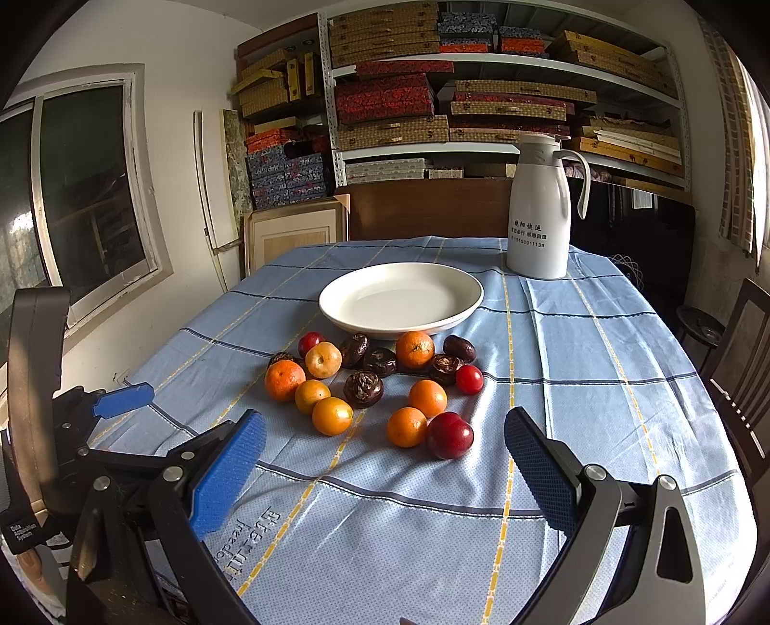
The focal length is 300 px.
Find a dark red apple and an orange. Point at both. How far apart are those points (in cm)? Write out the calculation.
Dark red apple: at (447, 437), depth ≈ 22.4 cm
Orange: at (407, 424), depth ≈ 24.3 cm
Difference across the image ≈ 3.2 cm
Depth difference = 24.3 - 22.4 = 1.9 cm
Distance = sqrt(difference across the image^2 + depth difference^2) = sqrt(3.2^2 + 1.9^2) = 3.7 cm
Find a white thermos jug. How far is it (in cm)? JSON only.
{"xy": [538, 213], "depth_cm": 49.1}
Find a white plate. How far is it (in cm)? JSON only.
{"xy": [389, 300], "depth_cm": 50.2}
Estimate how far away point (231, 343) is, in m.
0.441
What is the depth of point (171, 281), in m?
1.150
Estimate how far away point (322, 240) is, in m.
1.426
